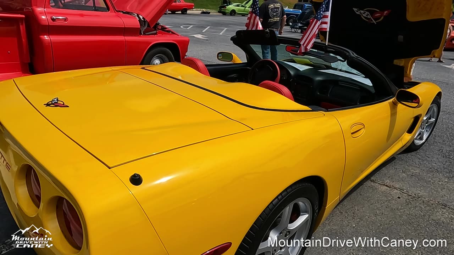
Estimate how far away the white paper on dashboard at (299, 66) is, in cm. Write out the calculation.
Edges: (283, 62), (311, 68)
Actual size ≈ 27.2 cm
Size in pixels = sqrt((311 - 283)^2 + (68 - 62)^2) = 29 px
Focal length ≈ 330 px
Distance from the camera = focal length * actual size / size in pixels = 330 * 27.2 / 29 = 309.5 cm
